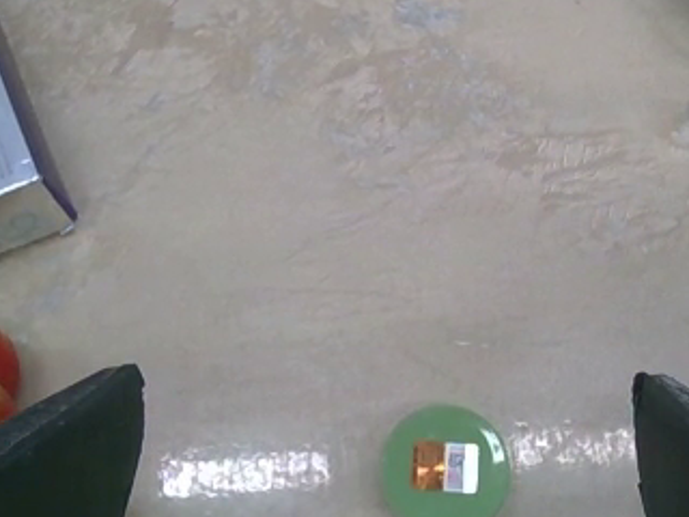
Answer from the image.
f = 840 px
**Check whether the spot at (x=3, y=440) lies at a greater depth than the spot at (x=395, y=289).**
no

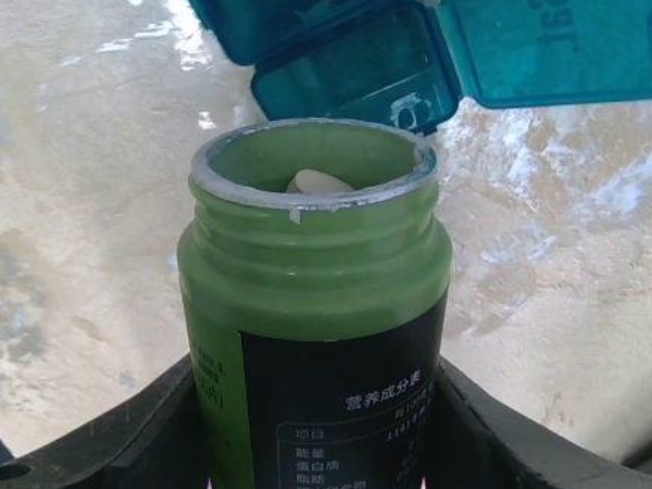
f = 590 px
**Check whether the spot at (x=312, y=115) lies at a greater depth than the spot at (x=542, y=295).**
no

